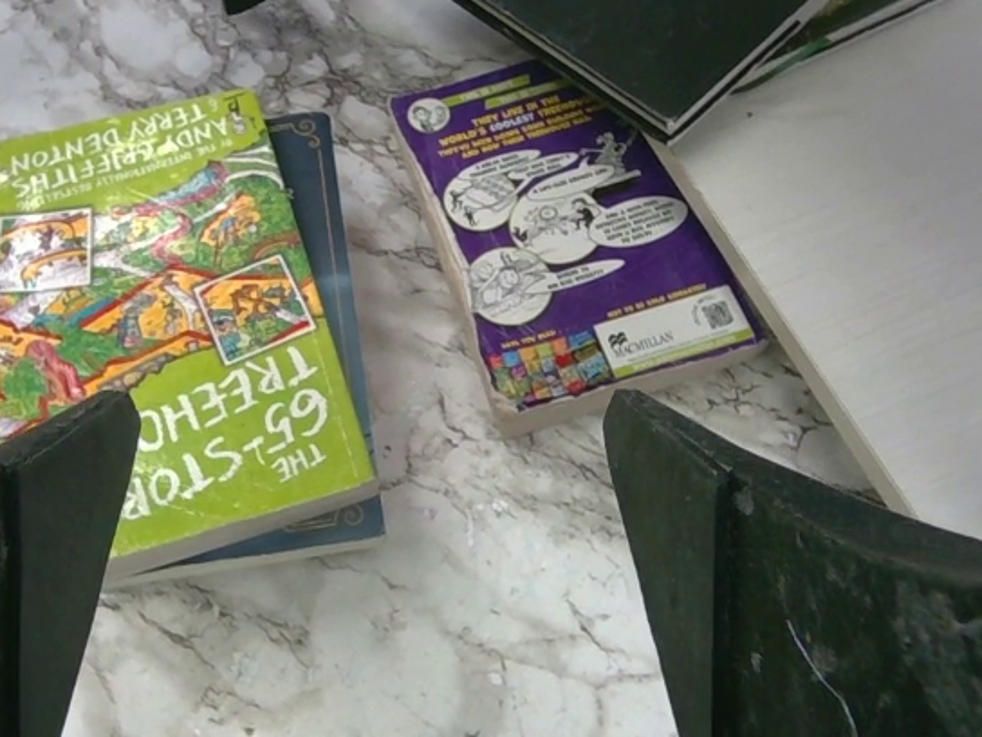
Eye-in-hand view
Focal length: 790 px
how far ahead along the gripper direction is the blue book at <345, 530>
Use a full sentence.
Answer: The gripper's remaining advance to be level with the blue book at <345, 530> is 45 mm.
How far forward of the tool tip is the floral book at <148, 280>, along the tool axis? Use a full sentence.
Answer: Along the tool axis, the floral book at <148, 280> sits beyond the tool tip by 133 mm.
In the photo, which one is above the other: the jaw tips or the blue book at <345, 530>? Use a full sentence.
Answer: The jaw tips appear above the blue book at <345, 530> in the photo.
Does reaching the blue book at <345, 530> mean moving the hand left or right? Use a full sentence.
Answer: To line up with the blue book at <345, 530>, the gripper must shift left.
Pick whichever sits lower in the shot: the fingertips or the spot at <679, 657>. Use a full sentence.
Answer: In the shot, the spot at <679, 657> appears lower than the fingertips.
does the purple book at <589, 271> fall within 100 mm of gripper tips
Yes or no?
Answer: No
